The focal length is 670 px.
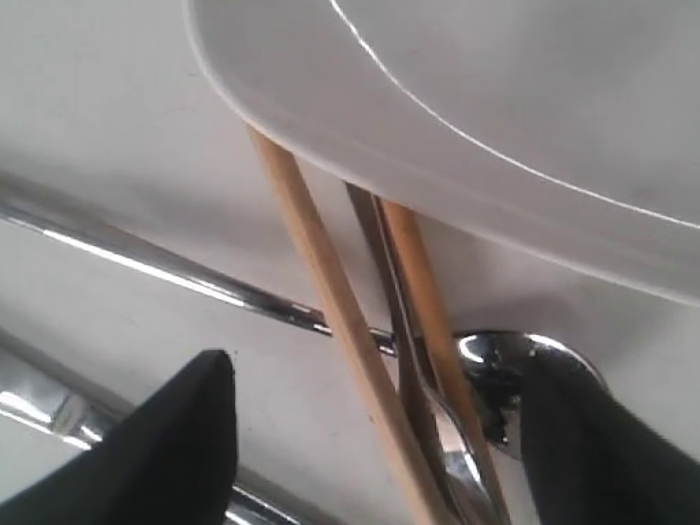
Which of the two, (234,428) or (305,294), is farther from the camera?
(305,294)

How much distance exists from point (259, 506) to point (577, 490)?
3.68 inches

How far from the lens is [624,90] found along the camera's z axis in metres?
0.170

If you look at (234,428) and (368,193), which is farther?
(368,193)

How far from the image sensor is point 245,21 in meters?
0.169

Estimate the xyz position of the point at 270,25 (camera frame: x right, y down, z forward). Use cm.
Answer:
(-2.0, -6.1, 16.9)

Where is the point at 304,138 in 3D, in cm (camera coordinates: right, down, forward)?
(-1.1, -3.1, 16.5)

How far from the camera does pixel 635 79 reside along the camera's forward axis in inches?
6.68

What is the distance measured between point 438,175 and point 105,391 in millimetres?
96

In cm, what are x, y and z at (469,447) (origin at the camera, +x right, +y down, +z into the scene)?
(2.8, 4.3, 15.9)

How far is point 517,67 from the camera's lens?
17.0cm

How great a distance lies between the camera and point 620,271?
165 millimetres

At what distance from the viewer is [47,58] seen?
16.8cm

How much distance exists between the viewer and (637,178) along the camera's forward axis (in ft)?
0.558

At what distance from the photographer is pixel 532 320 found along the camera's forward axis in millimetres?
169

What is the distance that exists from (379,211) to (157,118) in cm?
6.0

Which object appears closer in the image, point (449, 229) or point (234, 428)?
point (234, 428)

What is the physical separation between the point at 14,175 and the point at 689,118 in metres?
0.170

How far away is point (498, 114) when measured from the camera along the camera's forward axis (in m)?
0.170

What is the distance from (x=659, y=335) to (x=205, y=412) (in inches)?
4.71

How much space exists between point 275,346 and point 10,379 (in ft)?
0.206
